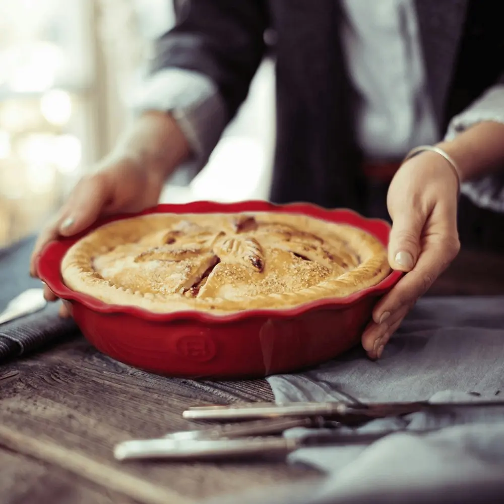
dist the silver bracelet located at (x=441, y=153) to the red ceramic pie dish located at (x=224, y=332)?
11.0 inches.
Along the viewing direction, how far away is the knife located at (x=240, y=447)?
20.9 inches.
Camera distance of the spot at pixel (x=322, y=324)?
24.3 inches.
